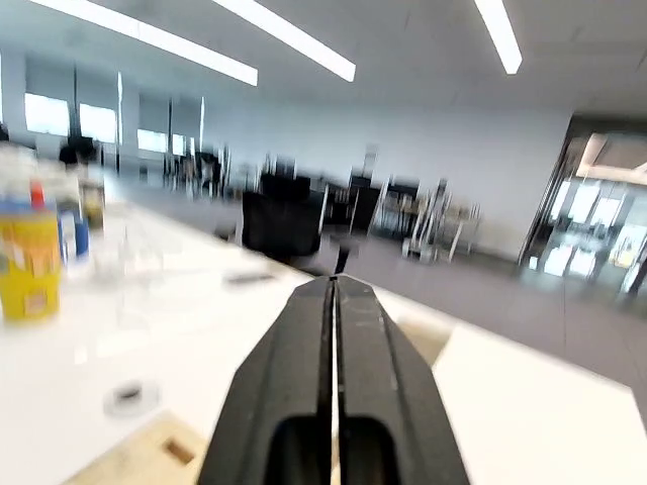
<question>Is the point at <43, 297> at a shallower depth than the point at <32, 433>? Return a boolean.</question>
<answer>false</answer>
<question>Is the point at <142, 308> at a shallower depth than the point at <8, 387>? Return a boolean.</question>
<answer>false</answer>
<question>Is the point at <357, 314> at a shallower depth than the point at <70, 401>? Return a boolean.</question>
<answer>true</answer>
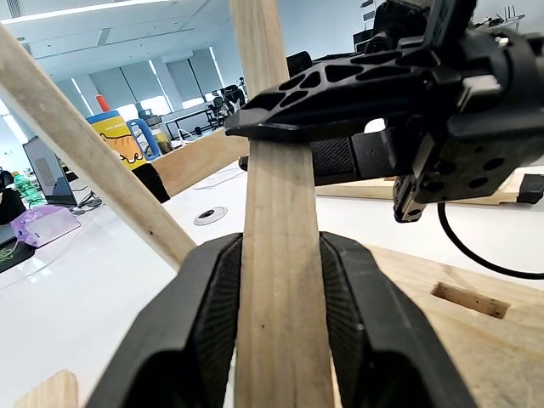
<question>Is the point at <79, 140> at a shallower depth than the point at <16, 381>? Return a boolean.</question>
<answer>true</answer>
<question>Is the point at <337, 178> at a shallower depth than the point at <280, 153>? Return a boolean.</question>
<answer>false</answer>
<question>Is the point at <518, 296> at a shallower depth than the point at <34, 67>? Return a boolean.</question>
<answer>false</answer>
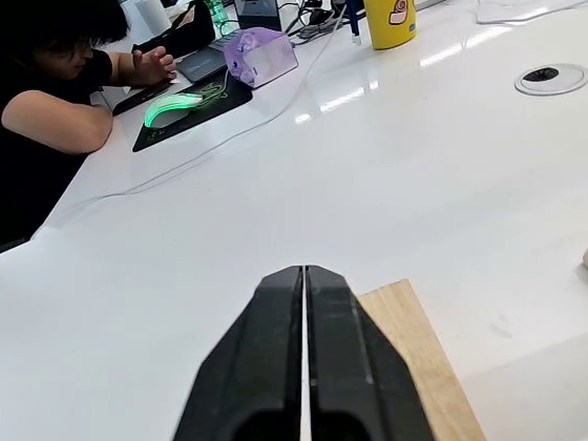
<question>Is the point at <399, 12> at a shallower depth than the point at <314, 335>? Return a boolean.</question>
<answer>false</answer>
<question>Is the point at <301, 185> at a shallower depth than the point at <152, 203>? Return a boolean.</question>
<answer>true</answer>
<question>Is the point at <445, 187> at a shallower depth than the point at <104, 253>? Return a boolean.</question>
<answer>true</answer>
